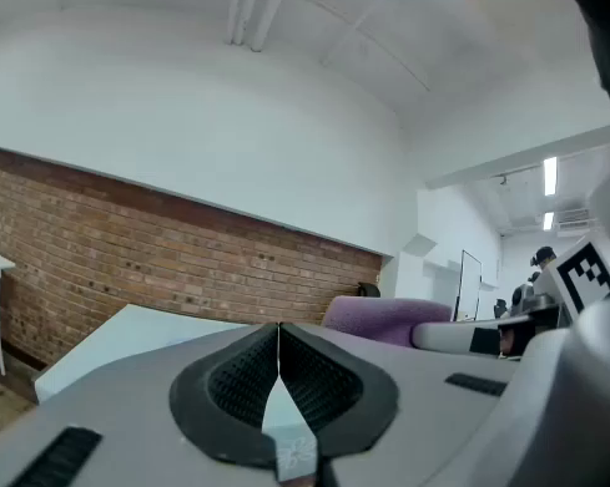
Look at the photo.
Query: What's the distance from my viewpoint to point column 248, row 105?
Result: 101 cm
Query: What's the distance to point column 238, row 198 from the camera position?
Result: 98 cm
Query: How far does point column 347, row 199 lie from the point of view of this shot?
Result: 137 cm
